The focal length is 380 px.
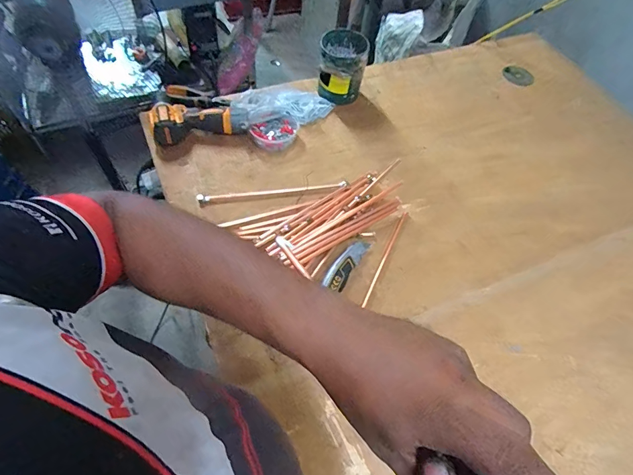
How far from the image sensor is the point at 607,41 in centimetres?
102.9

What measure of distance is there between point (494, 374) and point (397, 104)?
0.672 metres

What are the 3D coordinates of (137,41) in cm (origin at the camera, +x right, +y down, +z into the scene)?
(-87.3, -95.5, 185.8)

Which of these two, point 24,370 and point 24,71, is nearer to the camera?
point 24,370

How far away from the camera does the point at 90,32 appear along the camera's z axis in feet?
6.516

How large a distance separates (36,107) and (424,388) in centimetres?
199.4

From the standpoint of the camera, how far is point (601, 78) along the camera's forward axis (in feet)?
3.525

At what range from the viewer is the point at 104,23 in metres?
1.950

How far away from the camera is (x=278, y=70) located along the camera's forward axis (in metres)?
2.403

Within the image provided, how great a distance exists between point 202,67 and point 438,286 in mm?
1741

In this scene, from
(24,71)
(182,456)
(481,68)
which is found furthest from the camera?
(24,71)

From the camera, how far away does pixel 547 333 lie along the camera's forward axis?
0.671m

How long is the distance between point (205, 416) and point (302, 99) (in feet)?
2.624

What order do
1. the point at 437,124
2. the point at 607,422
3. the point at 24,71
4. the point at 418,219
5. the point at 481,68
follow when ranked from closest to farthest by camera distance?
the point at 607,422, the point at 418,219, the point at 437,124, the point at 481,68, the point at 24,71

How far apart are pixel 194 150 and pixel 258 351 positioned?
0.475 metres

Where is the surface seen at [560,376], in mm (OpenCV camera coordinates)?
(406, 233, 629)

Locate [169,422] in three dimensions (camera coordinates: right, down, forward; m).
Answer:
(-0.091, 0.115, 0.229)

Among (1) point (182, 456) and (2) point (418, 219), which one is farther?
(2) point (418, 219)

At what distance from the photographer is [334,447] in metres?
0.538

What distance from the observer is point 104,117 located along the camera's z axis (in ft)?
5.711

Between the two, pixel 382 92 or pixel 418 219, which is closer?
pixel 418 219

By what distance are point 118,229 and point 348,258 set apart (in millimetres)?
450

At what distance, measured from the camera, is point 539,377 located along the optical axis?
24.67 inches
